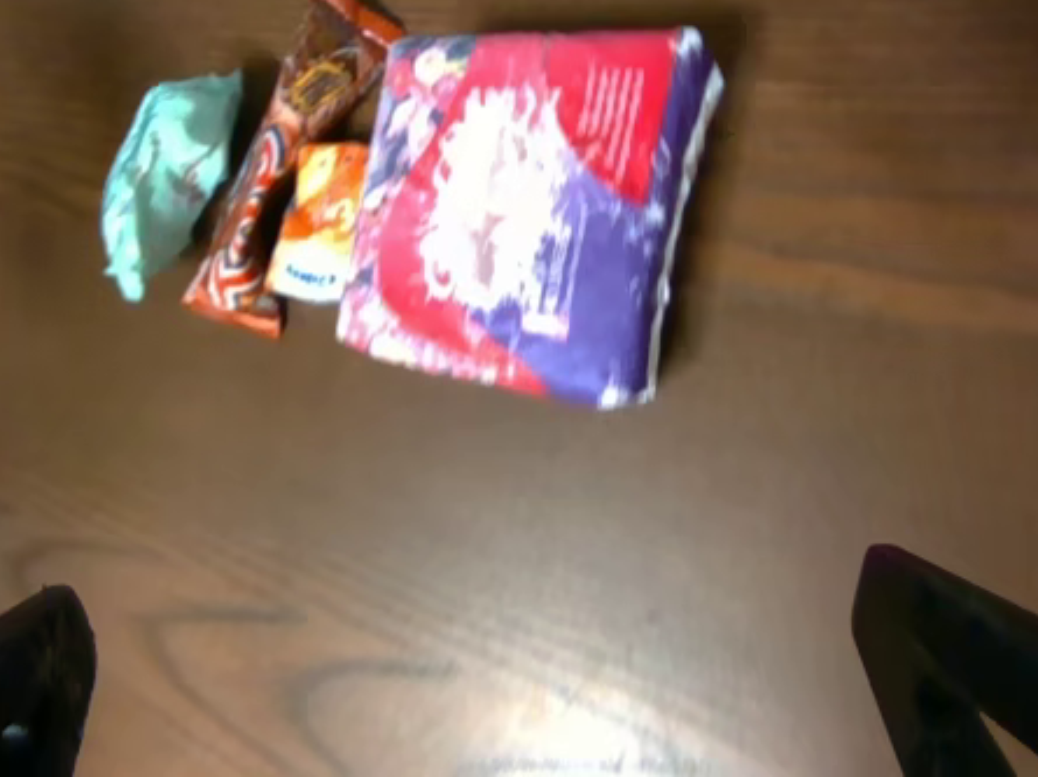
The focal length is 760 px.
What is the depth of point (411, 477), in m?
0.35
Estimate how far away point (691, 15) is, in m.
0.30
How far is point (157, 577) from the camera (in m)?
0.42
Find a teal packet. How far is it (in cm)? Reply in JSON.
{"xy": [169, 169], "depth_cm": 36.8}
